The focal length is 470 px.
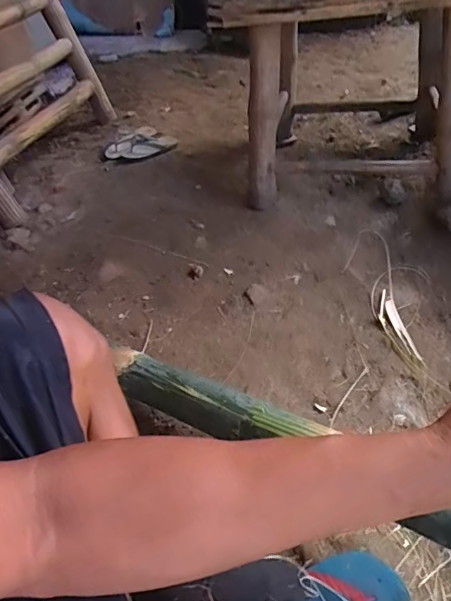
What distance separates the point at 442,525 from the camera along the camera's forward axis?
0.538 meters

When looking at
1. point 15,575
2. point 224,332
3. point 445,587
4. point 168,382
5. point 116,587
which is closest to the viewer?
point 15,575

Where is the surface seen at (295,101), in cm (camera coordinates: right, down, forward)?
(27.3, -77.1, 186.1)

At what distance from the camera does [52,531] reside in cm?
24.8

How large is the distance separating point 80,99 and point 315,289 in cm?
141.4

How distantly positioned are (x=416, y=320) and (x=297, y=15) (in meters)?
0.769

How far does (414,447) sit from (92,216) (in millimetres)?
1373

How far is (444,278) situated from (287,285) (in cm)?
41.8

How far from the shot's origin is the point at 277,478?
9.88 inches

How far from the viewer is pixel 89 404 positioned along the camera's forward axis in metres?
0.370

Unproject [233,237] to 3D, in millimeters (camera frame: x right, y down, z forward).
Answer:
(23, -174, 1324)

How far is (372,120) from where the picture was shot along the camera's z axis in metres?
2.007

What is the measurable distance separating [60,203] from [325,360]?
106.8cm

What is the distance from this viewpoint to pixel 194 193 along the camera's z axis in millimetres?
1621

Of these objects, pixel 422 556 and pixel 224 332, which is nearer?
pixel 422 556

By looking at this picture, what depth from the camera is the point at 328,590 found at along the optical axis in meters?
0.595

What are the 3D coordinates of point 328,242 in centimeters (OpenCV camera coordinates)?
(28.1, -15.7, 129.2)

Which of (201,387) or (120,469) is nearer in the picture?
(120,469)

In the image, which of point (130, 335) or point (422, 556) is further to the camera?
point (130, 335)

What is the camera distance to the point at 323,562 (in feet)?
2.192

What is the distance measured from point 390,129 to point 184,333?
141.1 centimetres

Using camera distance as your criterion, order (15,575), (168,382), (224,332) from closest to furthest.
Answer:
(15,575) → (168,382) → (224,332)

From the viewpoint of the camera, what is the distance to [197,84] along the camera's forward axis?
2.516 metres
